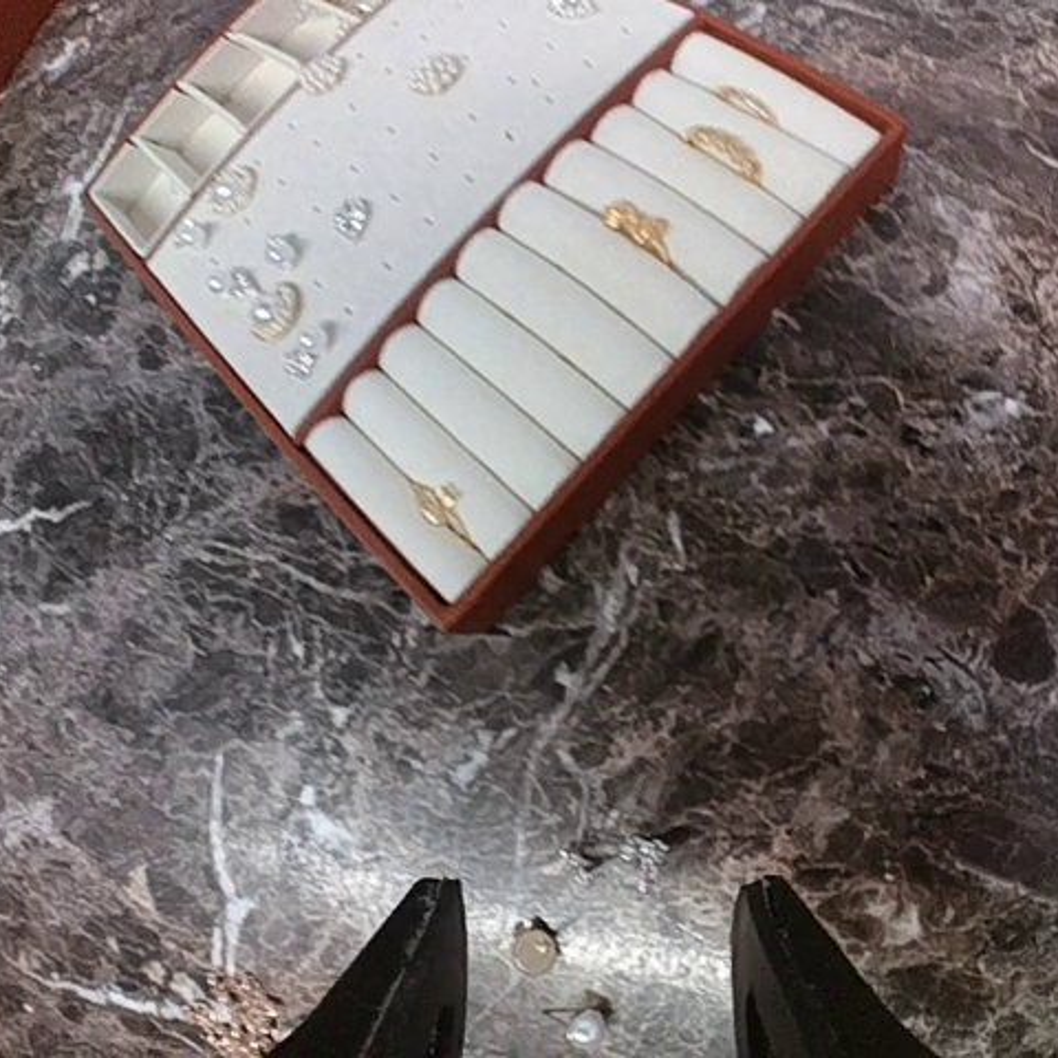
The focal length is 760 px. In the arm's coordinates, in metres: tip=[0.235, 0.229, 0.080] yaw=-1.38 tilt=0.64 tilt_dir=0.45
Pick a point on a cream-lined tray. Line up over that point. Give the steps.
Cream-lined tray: at (463, 236)
Spot straight below the gripper: (659, 812)
Gap right in the picture ~ -0.040 m
Gap up in the picture ~ 0.131 m
Picture right, in the arm's axes = (cos(yaw), sin(yaw)) = (cos(-1.38), sin(-1.38)) = (0.190, -0.982)
Picture up, in the arm's axes = (-sin(yaw), cos(yaw)) = (0.982, 0.190)
Move = gap right * picture right + gap up * picture up = -0.040 * (0.190, -0.982) + 0.131 * (0.982, 0.190) = (0.121, 0.064) m
New position = tip + move = (0.235, 0.229) + (0.121, 0.064) = (0.356, 0.293) m
Length of the move = sqrt(0.121**2 + 0.064**2) = 0.137 m
Already lined up (within 0.02 m)? 0.137 >= 0.02, so no
